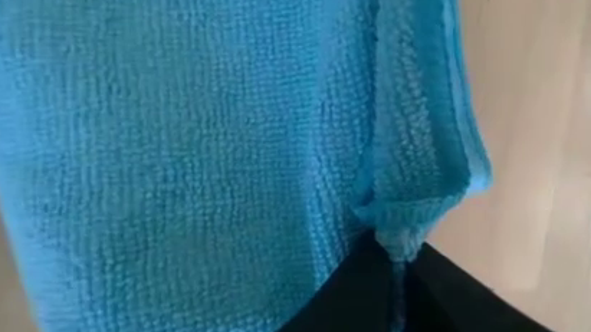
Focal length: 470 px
Q1. Could you estimate how far the spot at <463, 7> is from the camera? A rough figure will do.
A1. Approximately 189 mm

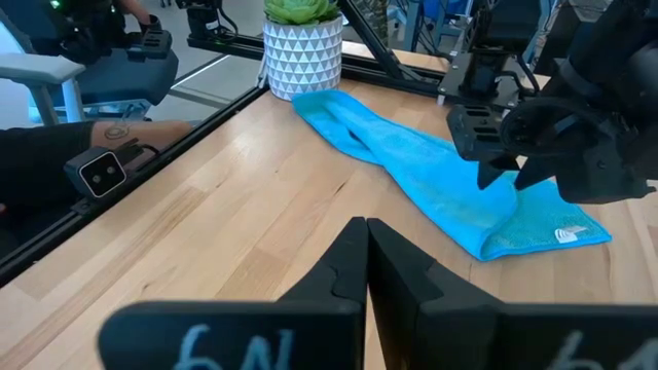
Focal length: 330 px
Q2. Could you estimate how far the spot at <230, 174> is from the camera? A rough figure will do.
A2. Approximately 440 mm

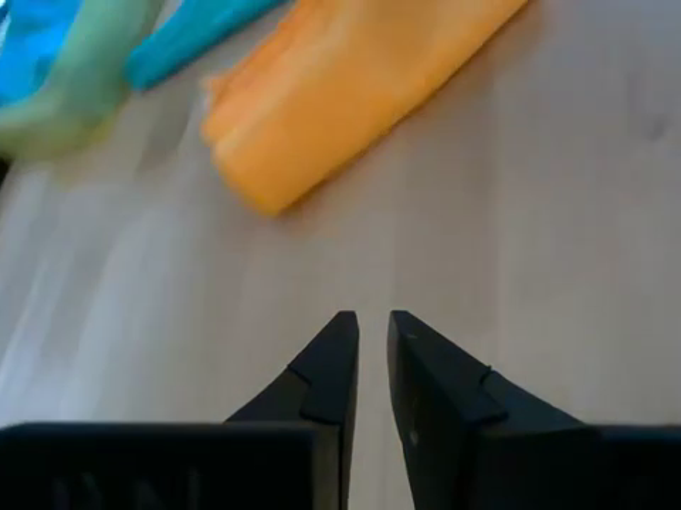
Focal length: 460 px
Q3. Could you estimate how far the spot at <495, 257> is from the camera? A rough figure will do.
A3. Approximately 202 mm

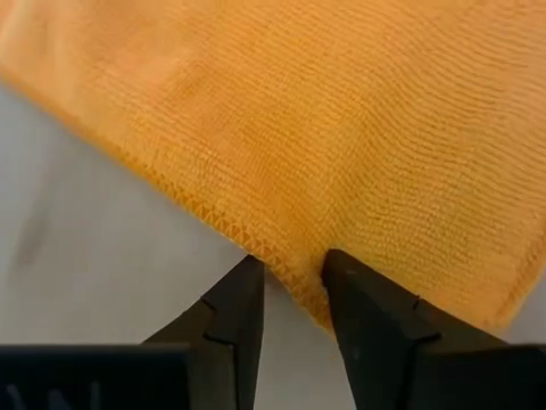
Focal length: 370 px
Q4. Could you estimate how far the spot at <281, 227> is from the camera? A rough figure will do.
A4. Approximately 105 mm

